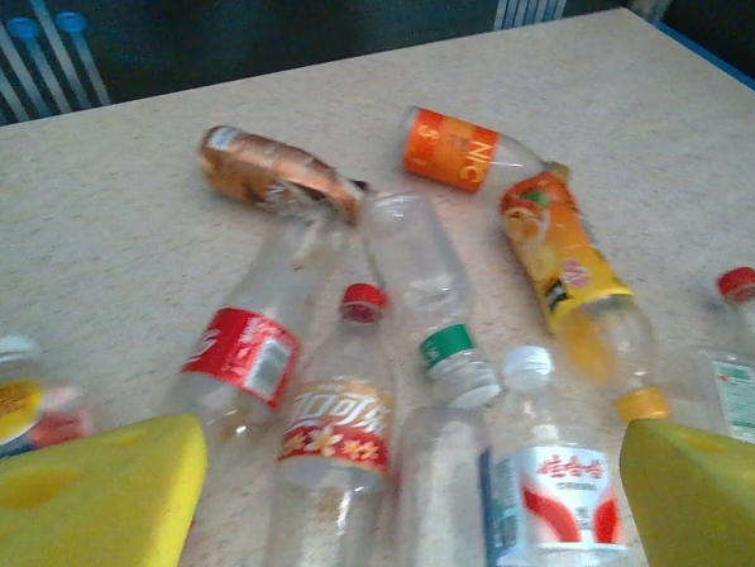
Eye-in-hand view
Question: To separate the flower-labelled red-cap bottle at 331,430 from the gripper, is it good advice to move the flower-labelled red-cap bottle at 331,430 toward the camera image's left?
Answer: yes

Question: To pass between the flower-labelled red-cap bottle at 331,430 and the white-cap bottle at 546,479 without going around either, which side of the white-cap bottle at 546,479 should the fingers skim past, right or left?
Answer: left

Question: Cropping away the lower part of the picture bit by bit, which of the flower-labelled red-cap bottle at 331,430 or the orange juice bottle at 565,268 is the last to remain?
Answer: the orange juice bottle

Question: For a person standing where the camera is and facing the same way, which hand, right or left, is nearer to the orange juice bottle at 565,268?
Answer: right

